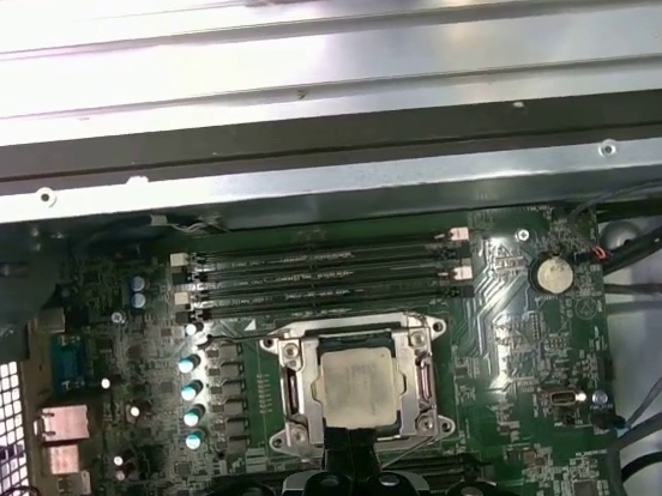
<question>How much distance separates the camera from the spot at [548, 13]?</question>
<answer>roughly 298 mm</answer>
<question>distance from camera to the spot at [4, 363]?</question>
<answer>roughly 211 mm</answer>
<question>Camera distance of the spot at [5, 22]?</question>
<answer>roughly 289 mm</answer>
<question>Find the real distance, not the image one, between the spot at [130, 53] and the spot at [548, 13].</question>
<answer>roughly 258 mm</answer>
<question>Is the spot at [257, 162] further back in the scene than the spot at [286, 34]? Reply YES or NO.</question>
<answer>NO</answer>
